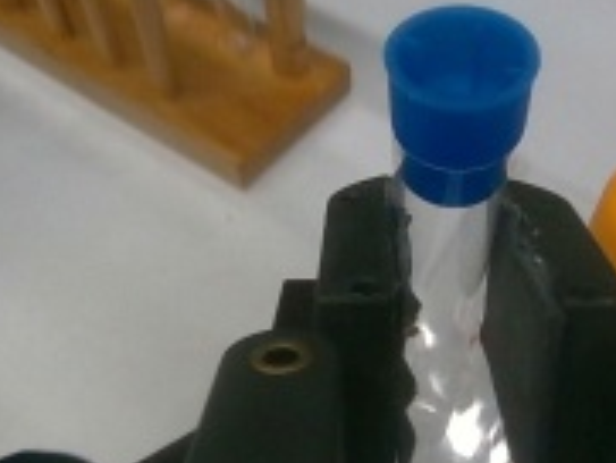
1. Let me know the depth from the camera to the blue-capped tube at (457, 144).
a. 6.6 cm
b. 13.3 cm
a
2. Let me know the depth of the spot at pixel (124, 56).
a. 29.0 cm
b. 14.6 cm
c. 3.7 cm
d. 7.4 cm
a
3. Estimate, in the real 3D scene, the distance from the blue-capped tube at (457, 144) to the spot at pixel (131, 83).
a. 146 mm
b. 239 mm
b
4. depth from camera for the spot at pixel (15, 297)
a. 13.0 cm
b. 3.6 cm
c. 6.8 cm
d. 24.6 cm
d
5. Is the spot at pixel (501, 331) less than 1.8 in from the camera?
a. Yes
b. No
b
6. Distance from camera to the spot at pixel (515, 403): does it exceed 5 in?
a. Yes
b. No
b
